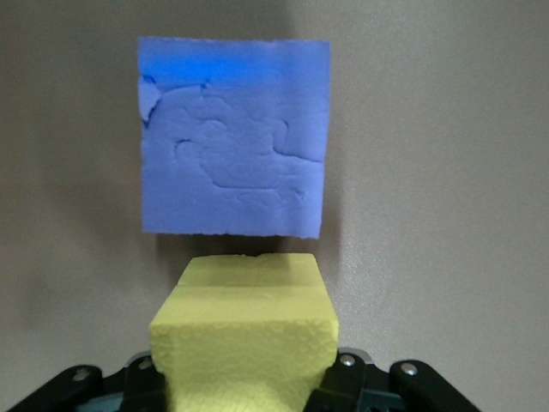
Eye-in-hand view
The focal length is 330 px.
The purple block @ column 235, row 112 — depth (millimetres)? Just the number. -> 102
I'd like to know the width of the purple block @ column 235, row 112. Report lengths in millimetres. Just the number. -> 57
What distance separates the purple block @ column 235, row 112 from the yellow block @ column 244, row 328 (millimetres)? Just the number. -> 67
